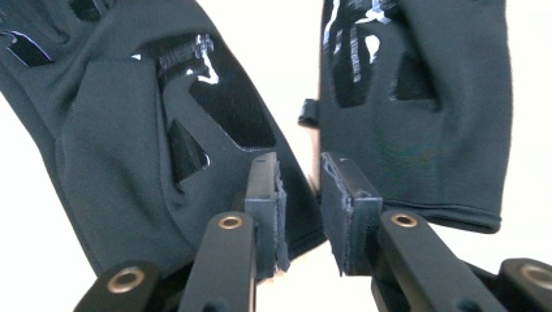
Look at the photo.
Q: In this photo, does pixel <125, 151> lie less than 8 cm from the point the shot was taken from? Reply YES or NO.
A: NO
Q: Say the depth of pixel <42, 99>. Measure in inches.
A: about 4.9 in
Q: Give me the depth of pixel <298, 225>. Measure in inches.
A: about 4.5 in
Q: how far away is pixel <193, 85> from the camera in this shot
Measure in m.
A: about 0.114 m
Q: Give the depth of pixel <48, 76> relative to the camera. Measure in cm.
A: about 12.5 cm
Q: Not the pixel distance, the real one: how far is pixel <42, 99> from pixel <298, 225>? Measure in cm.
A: about 12.5 cm
